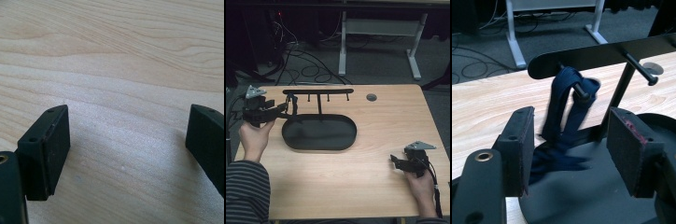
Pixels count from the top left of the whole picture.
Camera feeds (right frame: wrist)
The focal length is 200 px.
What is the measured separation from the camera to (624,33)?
191.4 centimetres

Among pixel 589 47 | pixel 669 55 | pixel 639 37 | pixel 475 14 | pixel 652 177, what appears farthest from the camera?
pixel 639 37

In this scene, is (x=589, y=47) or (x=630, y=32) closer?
(x=589, y=47)

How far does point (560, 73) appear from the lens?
0.499 feet

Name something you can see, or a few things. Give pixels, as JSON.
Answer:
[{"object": "dark blue strap", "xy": [569, 105]}]

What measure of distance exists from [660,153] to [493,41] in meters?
1.761

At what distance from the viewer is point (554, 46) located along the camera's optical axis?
1670mm

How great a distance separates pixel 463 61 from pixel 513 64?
360 mm

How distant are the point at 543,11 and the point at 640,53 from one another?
201.3cm

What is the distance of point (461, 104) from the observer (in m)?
0.365

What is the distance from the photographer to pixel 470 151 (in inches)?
12.05

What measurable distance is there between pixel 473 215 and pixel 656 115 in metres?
0.358

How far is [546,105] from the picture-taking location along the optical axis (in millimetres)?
384

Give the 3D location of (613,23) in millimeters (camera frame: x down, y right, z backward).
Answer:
(-874, 491, -2034)

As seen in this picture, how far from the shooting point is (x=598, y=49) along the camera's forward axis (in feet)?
0.559

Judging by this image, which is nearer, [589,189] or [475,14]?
[589,189]

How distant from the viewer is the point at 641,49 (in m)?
0.196

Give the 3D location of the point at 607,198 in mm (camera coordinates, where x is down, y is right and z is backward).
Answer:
(120, 60, -284)
